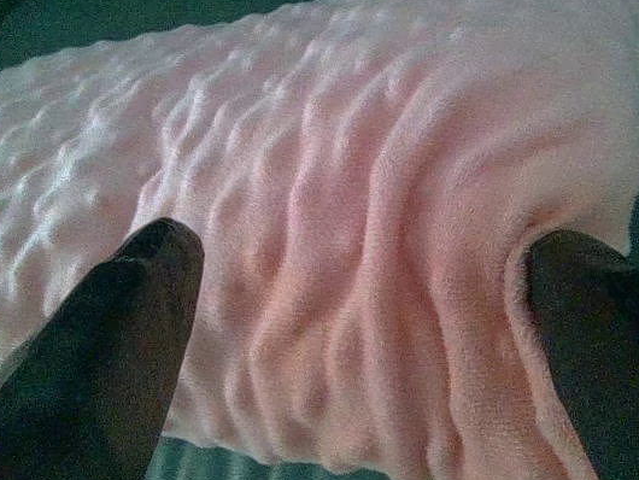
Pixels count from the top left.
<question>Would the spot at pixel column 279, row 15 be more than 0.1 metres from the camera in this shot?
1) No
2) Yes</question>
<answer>2</answer>
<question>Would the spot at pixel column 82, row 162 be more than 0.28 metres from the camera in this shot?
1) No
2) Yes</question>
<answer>1</answer>
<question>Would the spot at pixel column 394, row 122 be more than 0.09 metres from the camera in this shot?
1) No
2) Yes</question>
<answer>2</answer>
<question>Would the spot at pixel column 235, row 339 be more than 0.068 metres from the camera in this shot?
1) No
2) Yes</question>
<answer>2</answer>
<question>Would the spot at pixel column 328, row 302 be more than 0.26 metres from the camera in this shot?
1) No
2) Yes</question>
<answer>1</answer>
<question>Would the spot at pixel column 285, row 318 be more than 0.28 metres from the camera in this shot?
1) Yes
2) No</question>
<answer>2</answer>
